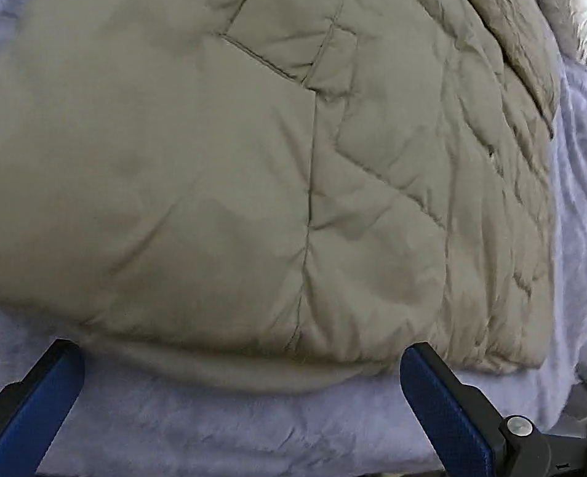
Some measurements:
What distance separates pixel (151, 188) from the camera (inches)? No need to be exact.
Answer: 4 in
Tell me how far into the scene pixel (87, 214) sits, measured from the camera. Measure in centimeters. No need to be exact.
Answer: 8 cm
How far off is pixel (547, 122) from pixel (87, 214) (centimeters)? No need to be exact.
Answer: 53 cm
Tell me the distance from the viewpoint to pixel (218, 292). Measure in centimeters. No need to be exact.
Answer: 10 cm
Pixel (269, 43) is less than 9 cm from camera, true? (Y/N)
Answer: N
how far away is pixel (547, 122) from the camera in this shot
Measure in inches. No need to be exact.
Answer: 16 in
